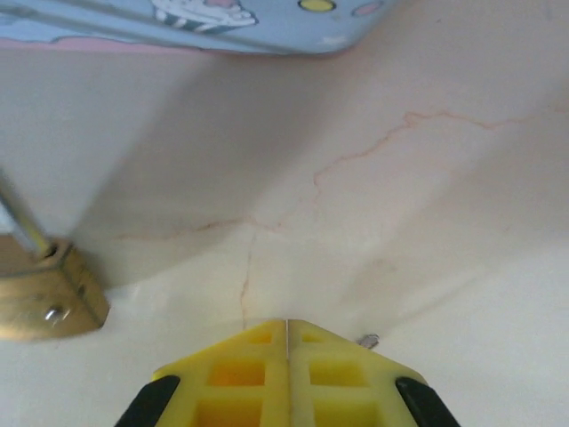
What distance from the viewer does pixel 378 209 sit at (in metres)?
0.094

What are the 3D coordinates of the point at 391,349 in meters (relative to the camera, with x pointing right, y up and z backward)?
(0.032, -0.040, -0.104)

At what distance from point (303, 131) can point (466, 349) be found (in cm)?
8.2

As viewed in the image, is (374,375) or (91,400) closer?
(374,375)

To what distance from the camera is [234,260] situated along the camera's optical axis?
0.095 metres

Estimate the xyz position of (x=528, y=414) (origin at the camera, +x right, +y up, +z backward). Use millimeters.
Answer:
(79, -65, -112)

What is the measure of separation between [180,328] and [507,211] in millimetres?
97

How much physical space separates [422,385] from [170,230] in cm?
6.8

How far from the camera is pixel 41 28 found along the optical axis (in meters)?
0.066

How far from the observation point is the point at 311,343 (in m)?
0.077

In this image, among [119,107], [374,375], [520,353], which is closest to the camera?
[374,375]

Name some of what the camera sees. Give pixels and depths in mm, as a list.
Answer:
- padlock [40, 289]: 73 mm
- table [382, 178]: 92 mm
- key [367, 339]: 102 mm

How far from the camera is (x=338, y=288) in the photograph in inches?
3.87

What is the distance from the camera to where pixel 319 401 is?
0.191 ft

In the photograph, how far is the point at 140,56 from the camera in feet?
0.271

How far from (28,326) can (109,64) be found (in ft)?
0.211

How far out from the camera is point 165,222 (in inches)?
3.60

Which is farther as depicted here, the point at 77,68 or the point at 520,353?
the point at 520,353
